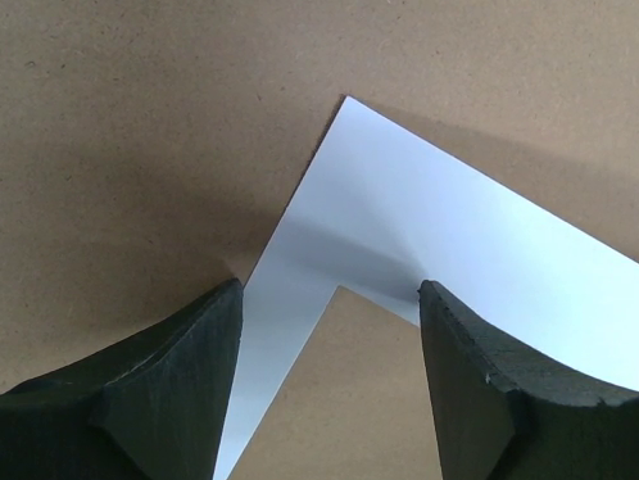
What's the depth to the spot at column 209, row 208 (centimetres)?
~13.9 cm
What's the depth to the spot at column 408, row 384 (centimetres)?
~19.6 cm
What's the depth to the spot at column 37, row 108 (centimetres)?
~11.7 cm
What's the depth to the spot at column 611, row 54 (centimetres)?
~16.7 cm
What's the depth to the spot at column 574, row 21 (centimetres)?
~15.7 cm
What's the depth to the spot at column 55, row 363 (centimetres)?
~14.4 cm
